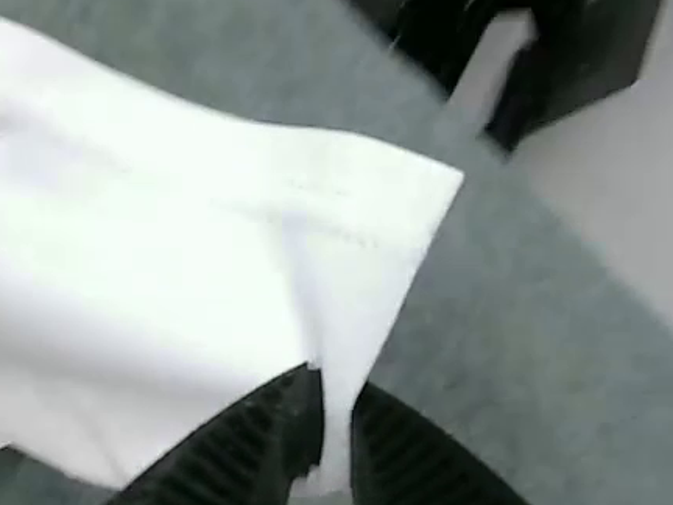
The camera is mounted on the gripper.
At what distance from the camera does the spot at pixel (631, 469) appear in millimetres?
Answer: 438 mm
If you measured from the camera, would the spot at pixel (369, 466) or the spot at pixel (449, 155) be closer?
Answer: the spot at pixel (369, 466)
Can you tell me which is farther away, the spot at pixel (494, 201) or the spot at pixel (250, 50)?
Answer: the spot at pixel (494, 201)
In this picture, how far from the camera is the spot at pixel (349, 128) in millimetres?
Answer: 393 mm
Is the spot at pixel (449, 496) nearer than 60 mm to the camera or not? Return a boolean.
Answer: false
